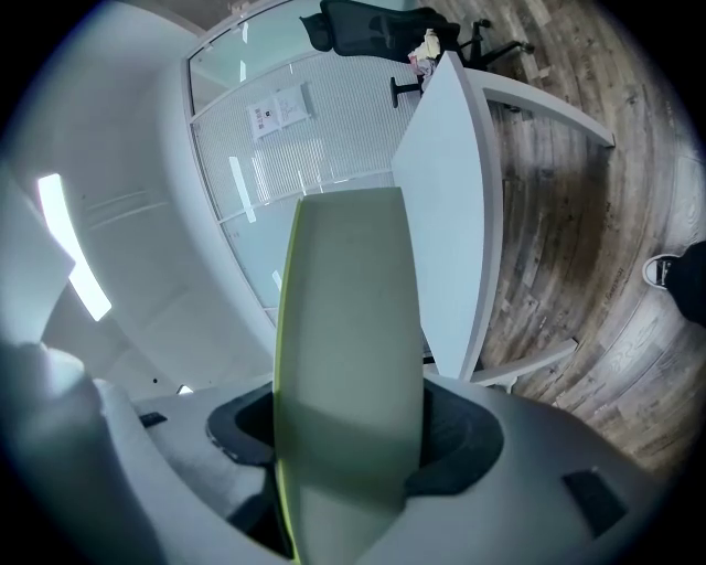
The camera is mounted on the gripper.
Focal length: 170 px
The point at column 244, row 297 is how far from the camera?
about 172.2 cm

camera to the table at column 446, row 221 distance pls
about 38.4 cm

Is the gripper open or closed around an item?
The gripper's dark jaws are closed around a flat grey-green object.

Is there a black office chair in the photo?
Yes, a black office chair is visible near the top of the photo.

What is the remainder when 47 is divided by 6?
The remainder when 47 is divided by 6 is 5.

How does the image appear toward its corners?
The corners fade to black, as is typical of a fisheye lens.

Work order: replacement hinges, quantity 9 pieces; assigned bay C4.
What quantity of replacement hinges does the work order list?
9 pieces

